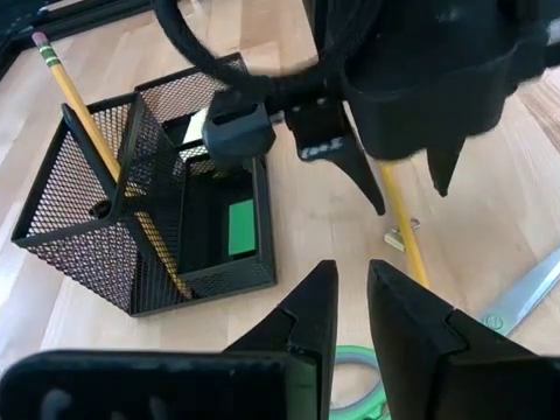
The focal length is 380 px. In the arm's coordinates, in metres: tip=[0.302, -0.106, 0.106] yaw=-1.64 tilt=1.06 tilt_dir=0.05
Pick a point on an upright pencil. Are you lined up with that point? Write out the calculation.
Upright pencil: at (76, 106)
Spot straight below the gripper: (377, 389)
Offset right in the image ~ -0.157 m
Offset up in the image ~ 0.139 m
Image right, in the arm's axes = (cos(yaw), sin(yaw)) = (cos(-1.64), sin(-1.64)) = (-0.069, -0.998)
Image up, in the arm's axes = (-sin(yaw), cos(yaw)) = (0.998, -0.069)
Move = offset right * image right + offset up * image up = -0.157 * (-0.069, -0.998) + 0.139 * (0.998, -0.069) = (0.150, 0.147) m
Target = tip + move = (0.302, -0.106) + (0.150, 0.147) = (0.452, 0.041) m
Distance to move = sqrt(0.150**2 + 0.147**2) = 0.210 m
Lined up (within 0.02 m)? 0.210 >= 0.02, so no
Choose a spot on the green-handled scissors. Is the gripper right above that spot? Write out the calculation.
Green-handled scissors: at (536, 286)
Spot straight below the gripper: (377, 389)
Offset right in the image ~ 0.091 m
Offset up in the image ~ 0.045 m
Image right, in the arm's axes = (cos(yaw), sin(yaw)) = (cos(-1.64), sin(-1.64)) = (-0.069, -0.998)
Image up, in the arm's axes = (-sin(yaw), cos(yaw)) = (0.998, -0.069)
Move = offset right * image right + offset up * image up = 0.091 * (-0.069, -0.998) + 0.045 * (0.998, -0.069) = (0.039, -0.094) m
Target = tip + move = (0.302, -0.106) + (0.039, -0.094) = (0.341, -0.200) m
Distance to move = sqrt(0.039**2 + (-0.094)**2) = 0.102 m
Lined up (within 0.02 m)? 0.102 >= 0.02, so no
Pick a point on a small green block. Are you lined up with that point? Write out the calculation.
Small green block: at (240, 228)
Spot straight below the gripper: (377, 389)
Offset right in the image ~ -0.083 m
Offset up in the image ~ 0.108 m
Image right, in the arm's axes = (cos(yaw), sin(yaw)) = (cos(-1.64), sin(-1.64)) = (-0.069, -0.998)
Image up, in the arm's axes = (-sin(yaw), cos(yaw)) = (0.998, -0.069)
Move = offset right * image right + offset up * image up = -0.083 * (-0.069, -0.998) + 0.108 * (0.998, -0.069) = (0.114, 0.075) m
Target = tip + move = (0.302, -0.106) + (0.114, 0.075) = (0.416, -0.031) m
Distance to move = sqrt(0.114**2 + 0.075**2) = 0.136 m
Lined up (within 0.02 m)? 0.136 >= 0.02, so no
